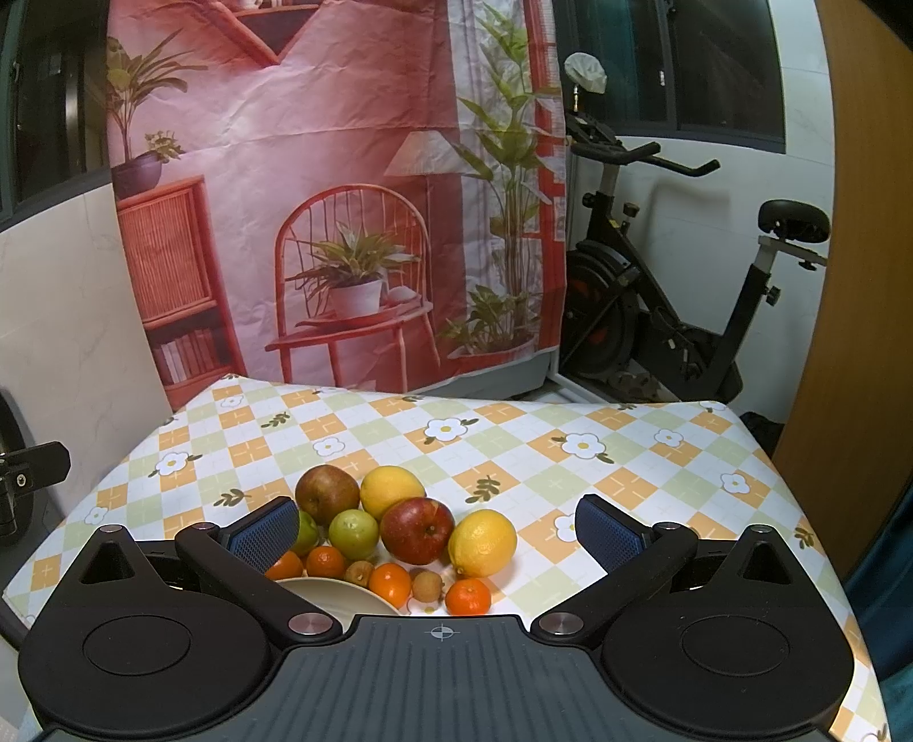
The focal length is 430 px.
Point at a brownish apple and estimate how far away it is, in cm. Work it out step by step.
Pixel: (416, 529)
Opposite edges: (402, 560), (428, 498)
Size in pixels = sqrt((428 - 402)^2 + (560 - 498)^2) = 67 px
Real size: about 5.9 cm
Distance from the camera = focal length * real size / size in pixels = 430 * 5.9 / 67 = 37.9 cm
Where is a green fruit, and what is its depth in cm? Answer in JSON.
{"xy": [353, 529], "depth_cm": 36.6}
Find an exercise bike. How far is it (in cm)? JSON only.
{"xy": [619, 318], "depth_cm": 129.7}
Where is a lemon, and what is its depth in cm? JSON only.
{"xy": [483, 539], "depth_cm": 33.4}
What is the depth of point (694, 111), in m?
1.076
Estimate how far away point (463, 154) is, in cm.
100.4
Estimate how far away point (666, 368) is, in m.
1.213
